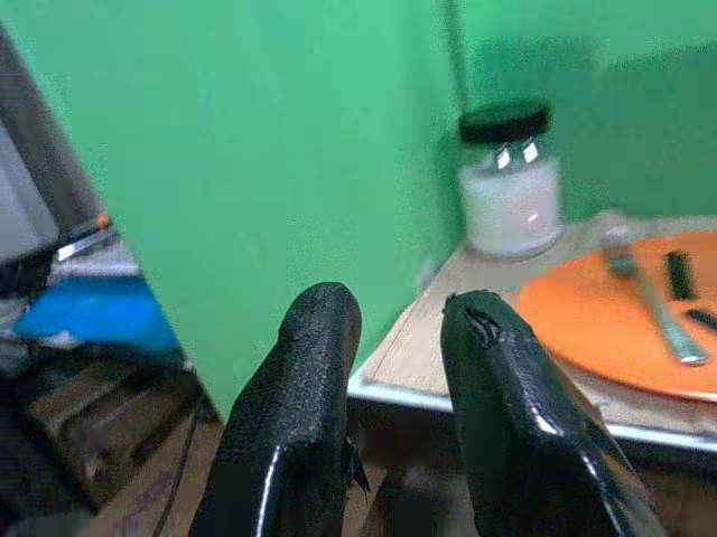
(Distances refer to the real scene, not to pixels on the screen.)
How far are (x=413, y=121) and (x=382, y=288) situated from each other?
0.17m

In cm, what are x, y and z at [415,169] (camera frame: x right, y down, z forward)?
(5.3, -10.1, 46.1)

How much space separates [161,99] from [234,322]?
136 mm

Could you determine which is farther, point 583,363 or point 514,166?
point 514,166

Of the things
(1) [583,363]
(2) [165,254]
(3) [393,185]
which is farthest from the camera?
(3) [393,185]

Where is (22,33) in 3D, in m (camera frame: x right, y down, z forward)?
(-0.141, -0.098, 0.188)

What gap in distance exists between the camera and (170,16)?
240 millimetres

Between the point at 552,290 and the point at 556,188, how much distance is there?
0.14m

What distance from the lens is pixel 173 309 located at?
0.25 m

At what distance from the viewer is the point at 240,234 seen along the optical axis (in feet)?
0.94

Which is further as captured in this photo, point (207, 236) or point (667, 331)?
point (667, 331)

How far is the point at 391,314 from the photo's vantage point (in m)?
0.44

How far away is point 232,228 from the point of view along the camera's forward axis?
0.926 feet

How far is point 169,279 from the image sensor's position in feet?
0.82

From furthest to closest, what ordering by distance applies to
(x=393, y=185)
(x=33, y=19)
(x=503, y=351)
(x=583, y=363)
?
(x=393, y=185) > (x=583, y=363) > (x=33, y=19) > (x=503, y=351)

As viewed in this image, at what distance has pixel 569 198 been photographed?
533 millimetres

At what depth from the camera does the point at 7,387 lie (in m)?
0.91

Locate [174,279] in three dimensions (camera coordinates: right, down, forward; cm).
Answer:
(-10.5, 0.6, 25.3)

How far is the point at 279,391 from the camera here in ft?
0.21

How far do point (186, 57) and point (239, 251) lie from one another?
114 millimetres

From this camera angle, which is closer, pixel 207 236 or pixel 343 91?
pixel 207 236

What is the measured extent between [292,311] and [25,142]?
103.0 cm

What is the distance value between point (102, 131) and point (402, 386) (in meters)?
0.27
